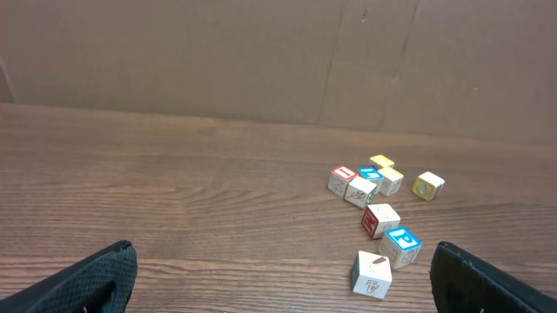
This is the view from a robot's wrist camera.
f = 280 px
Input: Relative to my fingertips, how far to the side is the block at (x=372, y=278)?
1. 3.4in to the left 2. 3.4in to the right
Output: 2
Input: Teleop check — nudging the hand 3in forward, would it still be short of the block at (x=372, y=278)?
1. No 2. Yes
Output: 2
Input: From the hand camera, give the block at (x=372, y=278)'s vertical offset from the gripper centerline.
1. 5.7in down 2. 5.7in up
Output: 1
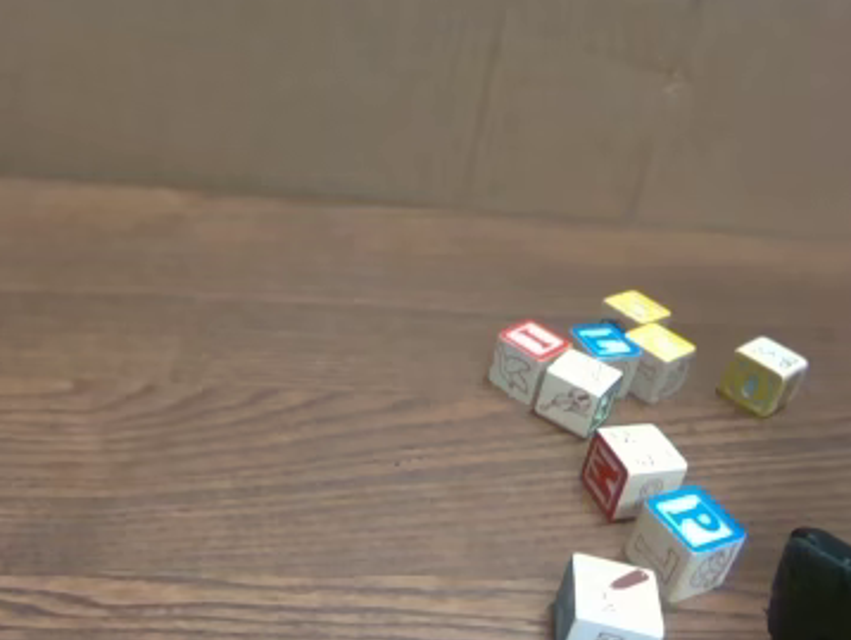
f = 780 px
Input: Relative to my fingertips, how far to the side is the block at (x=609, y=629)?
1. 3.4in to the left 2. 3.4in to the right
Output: 2
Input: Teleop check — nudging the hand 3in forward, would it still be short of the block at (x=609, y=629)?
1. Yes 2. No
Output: 1
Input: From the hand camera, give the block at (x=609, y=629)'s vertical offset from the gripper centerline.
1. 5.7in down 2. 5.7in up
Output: 1
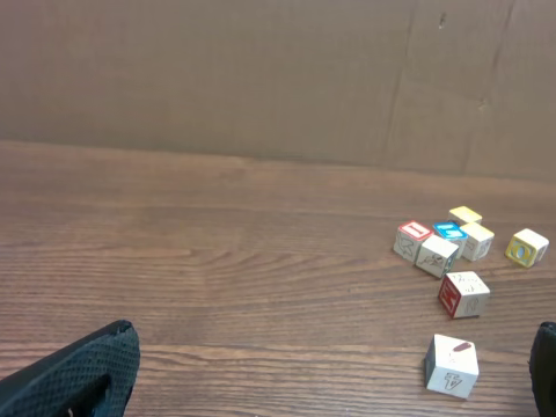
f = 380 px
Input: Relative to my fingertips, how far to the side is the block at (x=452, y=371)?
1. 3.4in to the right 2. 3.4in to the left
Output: 1
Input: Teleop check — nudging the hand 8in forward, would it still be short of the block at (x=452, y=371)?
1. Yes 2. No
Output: 2
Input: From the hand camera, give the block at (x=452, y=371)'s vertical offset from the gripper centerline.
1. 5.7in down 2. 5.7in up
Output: 1
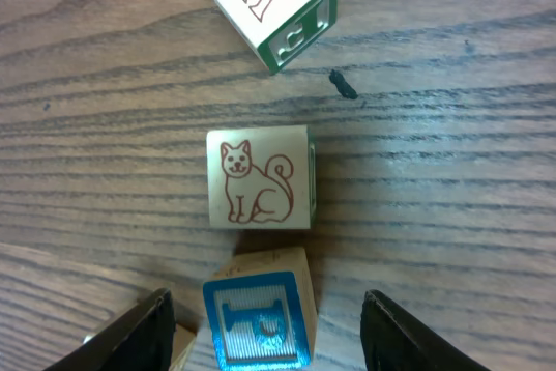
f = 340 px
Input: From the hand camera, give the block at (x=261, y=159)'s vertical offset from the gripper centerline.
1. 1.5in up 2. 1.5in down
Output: 1
